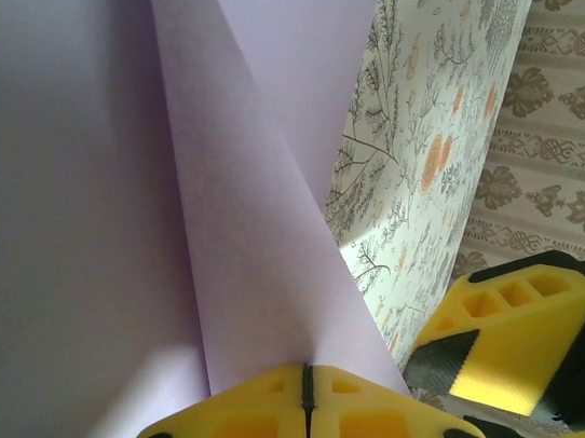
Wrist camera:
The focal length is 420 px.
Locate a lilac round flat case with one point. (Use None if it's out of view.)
None
Find any sheet. Give the pixel, then the depth in centimeters. (Use None if it's out of view.)
(x=91, y=242), 6.8 centimeters
How far is the surface at (x=544, y=420) from the surface at (x=474, y=159)? Tell me briefly.
~36.7 centimeters
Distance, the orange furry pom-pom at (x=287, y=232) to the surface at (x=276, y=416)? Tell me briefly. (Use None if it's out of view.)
None
